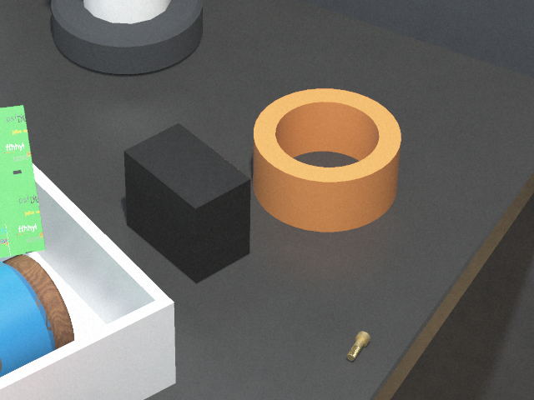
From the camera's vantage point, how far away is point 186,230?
1.368 meters

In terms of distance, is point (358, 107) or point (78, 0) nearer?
point (358, 107)

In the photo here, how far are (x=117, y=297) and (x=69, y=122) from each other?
245 mm

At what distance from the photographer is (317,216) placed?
1425 mm

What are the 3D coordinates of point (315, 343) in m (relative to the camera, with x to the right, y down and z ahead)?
(0.033, 0.098, 1.348)

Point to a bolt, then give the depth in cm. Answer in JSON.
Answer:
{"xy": [358, 345], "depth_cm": 133.7}

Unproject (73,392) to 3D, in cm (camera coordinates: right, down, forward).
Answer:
(-12.3, 12.2, 125.6)

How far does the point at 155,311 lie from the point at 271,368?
0.357 ft

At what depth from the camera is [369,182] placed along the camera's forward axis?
141.5cm

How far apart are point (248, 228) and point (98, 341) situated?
0.633 feet

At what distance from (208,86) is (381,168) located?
207 millimetres

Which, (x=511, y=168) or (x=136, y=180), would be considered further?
(x=511, y=168)

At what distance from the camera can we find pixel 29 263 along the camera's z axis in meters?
1.283

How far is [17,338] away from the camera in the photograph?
49.35 inches

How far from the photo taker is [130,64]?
155.9 cm

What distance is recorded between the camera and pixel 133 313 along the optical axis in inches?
49.64

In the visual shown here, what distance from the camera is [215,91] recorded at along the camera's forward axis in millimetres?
1557

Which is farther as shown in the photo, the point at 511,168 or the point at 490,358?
the point at 490,358
